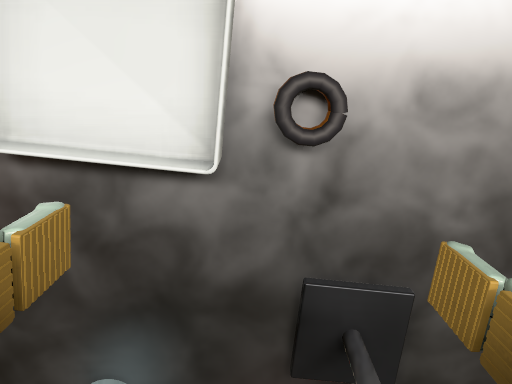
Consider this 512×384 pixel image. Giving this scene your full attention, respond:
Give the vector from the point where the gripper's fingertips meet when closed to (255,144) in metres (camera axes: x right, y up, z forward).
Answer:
(0.000, 0.066, 0.112)

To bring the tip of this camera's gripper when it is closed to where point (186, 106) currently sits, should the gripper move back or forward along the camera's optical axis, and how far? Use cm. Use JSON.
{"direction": "forward", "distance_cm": 10.0}

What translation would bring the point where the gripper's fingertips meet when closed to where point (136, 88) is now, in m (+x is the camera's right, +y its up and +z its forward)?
(-0.086, 0.104, 0.097)

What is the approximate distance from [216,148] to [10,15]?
0.170 metres

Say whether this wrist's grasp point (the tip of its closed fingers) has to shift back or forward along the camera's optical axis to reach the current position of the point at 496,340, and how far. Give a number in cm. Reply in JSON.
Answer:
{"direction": "back", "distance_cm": 5.0}

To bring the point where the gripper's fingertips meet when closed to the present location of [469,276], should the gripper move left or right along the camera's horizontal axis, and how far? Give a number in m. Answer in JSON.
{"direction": "right", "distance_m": 0.089}

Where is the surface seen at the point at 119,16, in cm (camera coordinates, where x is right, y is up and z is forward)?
(-9.4, 12.1, 28.8)

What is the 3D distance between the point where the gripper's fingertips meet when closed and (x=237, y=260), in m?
0.139

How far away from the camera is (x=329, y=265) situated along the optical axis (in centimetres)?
34.0

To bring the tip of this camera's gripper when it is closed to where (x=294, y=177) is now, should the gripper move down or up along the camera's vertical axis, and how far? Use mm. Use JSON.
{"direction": "up", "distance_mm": 41}

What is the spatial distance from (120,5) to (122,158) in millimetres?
105

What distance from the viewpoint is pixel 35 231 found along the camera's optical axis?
166 mm

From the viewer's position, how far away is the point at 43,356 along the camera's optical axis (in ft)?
1.192

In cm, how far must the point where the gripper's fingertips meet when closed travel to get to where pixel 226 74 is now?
13.2

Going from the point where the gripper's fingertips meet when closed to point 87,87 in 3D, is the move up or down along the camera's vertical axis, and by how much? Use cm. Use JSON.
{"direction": "up", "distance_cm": 10.5}

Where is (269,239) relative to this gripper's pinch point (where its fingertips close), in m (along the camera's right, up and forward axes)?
(0.011, -0.008, 0.131)

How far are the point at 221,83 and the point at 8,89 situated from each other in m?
0.159

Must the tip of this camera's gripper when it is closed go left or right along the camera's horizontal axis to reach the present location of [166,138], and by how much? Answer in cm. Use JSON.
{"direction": "left", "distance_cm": 6.6}

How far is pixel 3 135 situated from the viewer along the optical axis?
309 millimetres

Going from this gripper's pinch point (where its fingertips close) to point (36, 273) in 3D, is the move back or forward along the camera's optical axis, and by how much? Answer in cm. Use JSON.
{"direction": "back", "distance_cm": 3.3}
